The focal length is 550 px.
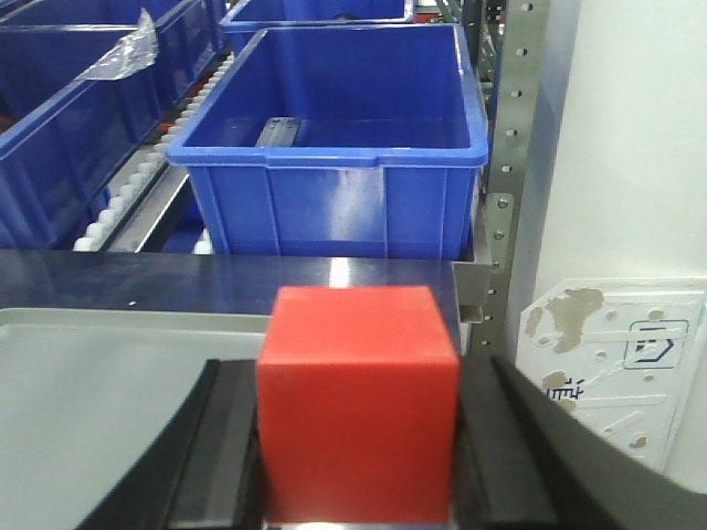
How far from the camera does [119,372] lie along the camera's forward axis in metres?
0.47

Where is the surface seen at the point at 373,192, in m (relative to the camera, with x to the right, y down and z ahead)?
(0.023, -0.059, 0.588)

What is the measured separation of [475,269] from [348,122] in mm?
466

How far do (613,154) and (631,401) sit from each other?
1.414ft

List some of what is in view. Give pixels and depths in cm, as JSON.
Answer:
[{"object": "grey tray", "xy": [76, 374], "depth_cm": 47.5}, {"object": "red block", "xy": [356, 404], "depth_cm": 9.2}, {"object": "white wall", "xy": [630, 144], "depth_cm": 73.9}]

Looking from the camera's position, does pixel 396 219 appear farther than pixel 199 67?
No

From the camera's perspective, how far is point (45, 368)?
0.48 m

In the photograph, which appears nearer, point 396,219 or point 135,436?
point 135,436

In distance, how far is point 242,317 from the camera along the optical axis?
1.685 ft

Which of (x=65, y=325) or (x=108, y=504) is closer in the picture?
(x=108, y=504)

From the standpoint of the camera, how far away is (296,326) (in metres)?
0.10

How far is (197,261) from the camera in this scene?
0.64 m

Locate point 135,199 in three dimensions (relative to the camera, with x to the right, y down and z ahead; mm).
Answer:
(-331, -73, 839)

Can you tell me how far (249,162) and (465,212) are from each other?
238 mm

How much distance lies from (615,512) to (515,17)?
0.64 meters

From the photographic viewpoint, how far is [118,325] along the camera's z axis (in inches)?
20.64

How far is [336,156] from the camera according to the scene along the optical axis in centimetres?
55.3

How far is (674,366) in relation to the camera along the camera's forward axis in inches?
35.06
